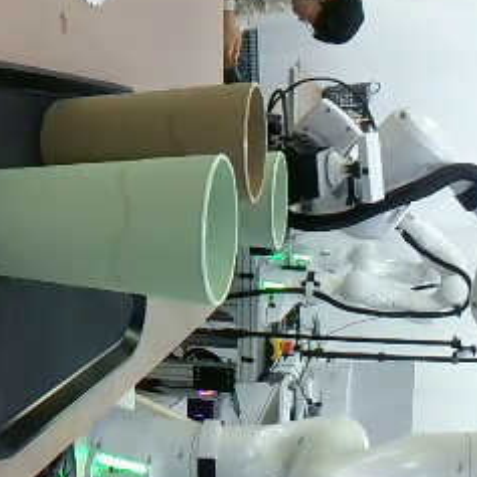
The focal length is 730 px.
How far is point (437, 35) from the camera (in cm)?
313.0
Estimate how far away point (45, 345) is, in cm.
56.2
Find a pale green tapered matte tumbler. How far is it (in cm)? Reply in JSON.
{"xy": [133, 224], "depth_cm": 37.2}
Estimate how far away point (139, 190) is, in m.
0.374
